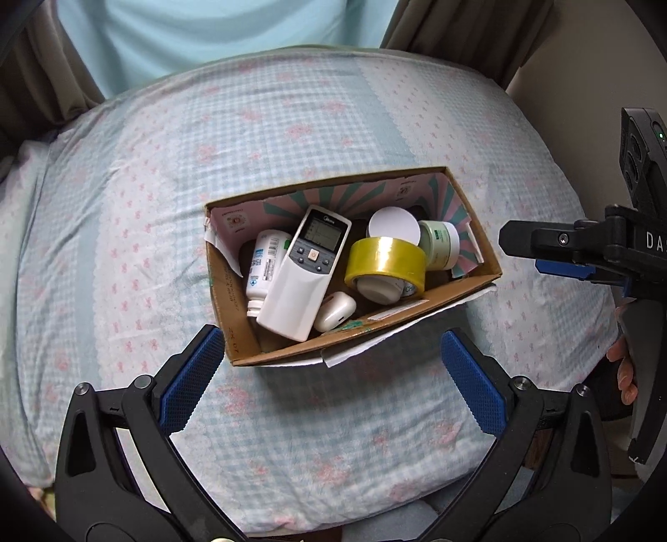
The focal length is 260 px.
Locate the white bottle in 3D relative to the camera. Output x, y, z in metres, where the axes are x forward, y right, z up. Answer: 0.287, -0.079, -0.014
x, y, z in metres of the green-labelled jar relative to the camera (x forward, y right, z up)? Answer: 0.308, 0.135, 0.013
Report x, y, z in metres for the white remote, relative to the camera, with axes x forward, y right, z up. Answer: 0.278, -0.032, -0.022
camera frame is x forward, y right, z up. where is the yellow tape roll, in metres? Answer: 0.271, 0.055, -0.006
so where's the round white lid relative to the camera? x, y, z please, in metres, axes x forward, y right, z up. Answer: 0.324, 0.079, 0.042
